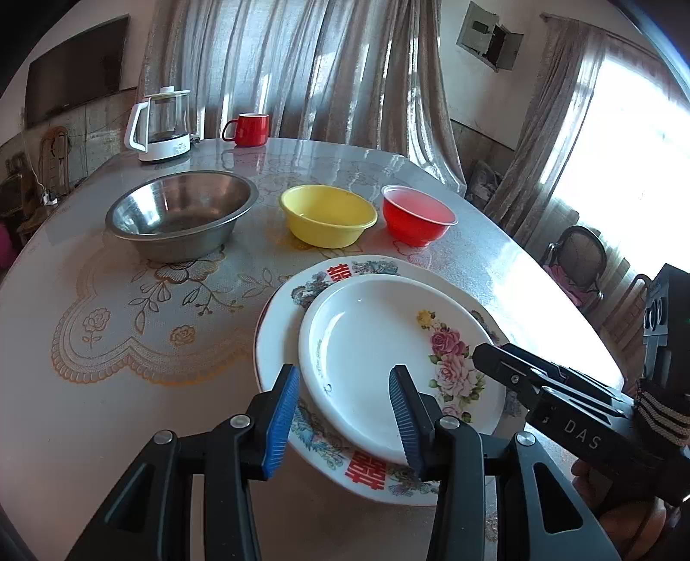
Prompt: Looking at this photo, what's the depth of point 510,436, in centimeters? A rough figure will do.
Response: 13

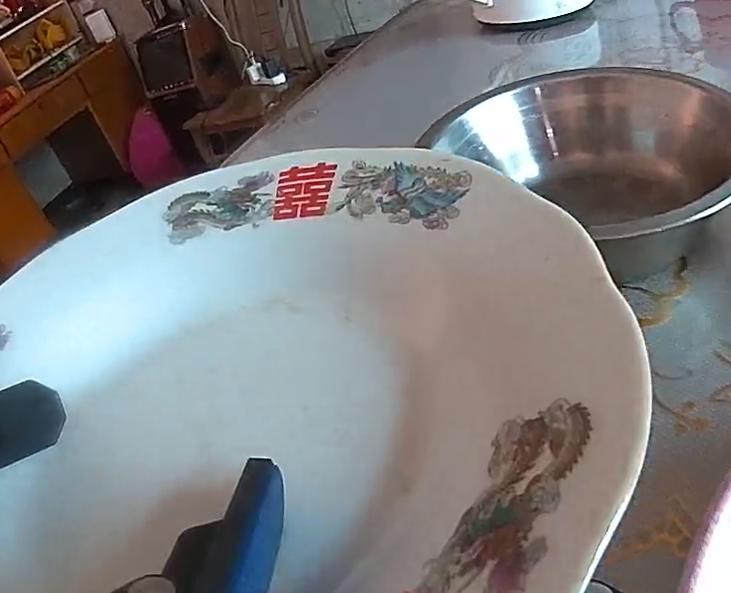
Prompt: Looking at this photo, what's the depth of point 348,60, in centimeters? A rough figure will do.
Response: 67

